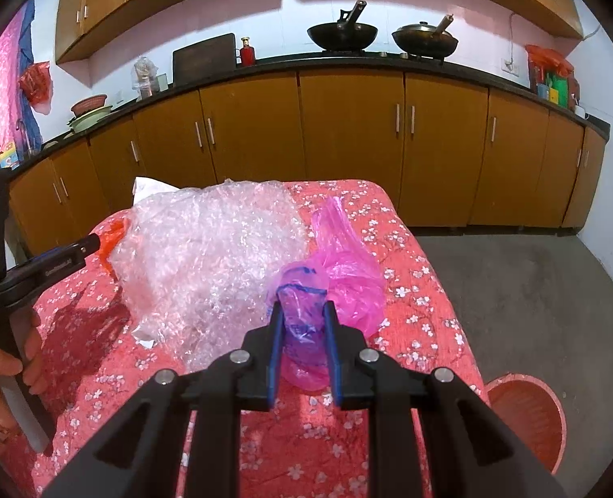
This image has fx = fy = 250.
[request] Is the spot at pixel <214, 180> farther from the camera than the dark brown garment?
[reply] There isn't a dark brown garment in this view.
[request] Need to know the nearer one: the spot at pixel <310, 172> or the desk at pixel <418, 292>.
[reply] The desk at pixel <418, 292>
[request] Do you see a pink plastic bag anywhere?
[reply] Yes
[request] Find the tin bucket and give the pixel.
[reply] I can't tell, because I don't see any tin bucket.
